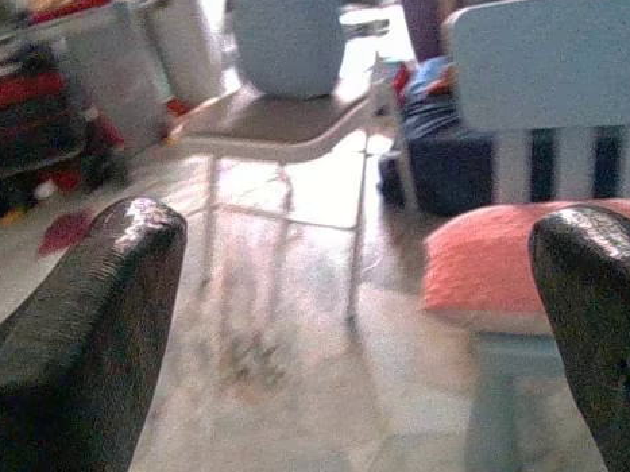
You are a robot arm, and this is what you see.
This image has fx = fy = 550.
From where this photo was taken, how far away is the spot at [470, 78]? (Unit: centimetres)
80.4
Depth of the spot at [335, 116] from the viewer? (Unit: centimetres)
108.9
Is the spot at [439, 254] or the spot at [416, 413] the nearer one?
spot at [439, 254]
Quick one: the spot at [472, 328] or the spot at [239, 123], which is farther out from the camera?
spot at [239, 123]
Give the depth of the spot at [494, 126] relative to the camera. (Unit: centimetres)
82.7
What's the 3D distance the spot at [439, 254] to the spot at [239, 123]? (Unit: centimetres)
54.9
